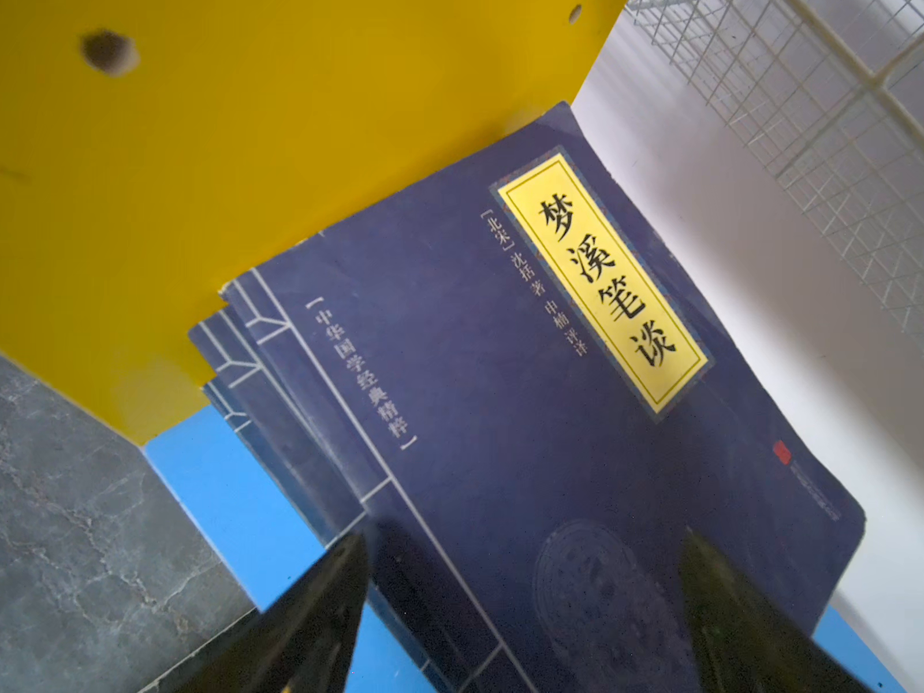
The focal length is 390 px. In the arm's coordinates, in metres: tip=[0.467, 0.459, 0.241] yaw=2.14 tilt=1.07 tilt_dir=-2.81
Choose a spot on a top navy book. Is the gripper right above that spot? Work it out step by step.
Top navy book: at (491, 330)
Going straight down, the gripper lands at: (492, 561)
Offset right in the picture ≈ -0.009 m
Offset up in the picture ≈ 0.060 m
Picture right, in the arm's axes = (cos(yaw), sin(yaw)) = (cos(2.14), sin(2.14)) = (-0.539, 0.842)
Picture up, in the arm's axes = (-sin(yaw), cos(yaw)) = (-0.842, -0.539)
Move = offset right · picture right + offset up · picture up = -0.009 · (-0.539, 0.842) + 0.060 · (-0.842, -0.539) = (-0.046, -0.040) m
Target = tip + move = (0.467, 0.459) + (-0.046, -0.040) = (0.421, 0.419) m
Distance to move = √((-0.046)² + (-0.040)²) = 0.061 m
Lined up (within 0.02 m)? 0.061 ≥ 0.02, so no
